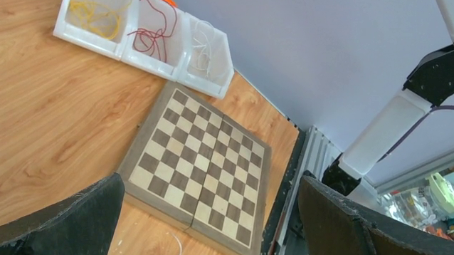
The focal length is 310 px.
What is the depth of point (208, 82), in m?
0.68
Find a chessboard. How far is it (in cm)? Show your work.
Location: (194, 168)
Endpoints: (137, 134), (264, 203)
Span in the image = sqrt((264 - 137)^2 + (203 - 134)^2) = 145 px
Physical span: about 28.3 cm
Depth = focal length * physical span / span in the image = 310 * 28.3 / 145 = 60.5 cm
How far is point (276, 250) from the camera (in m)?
0.60
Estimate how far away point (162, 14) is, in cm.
70.2
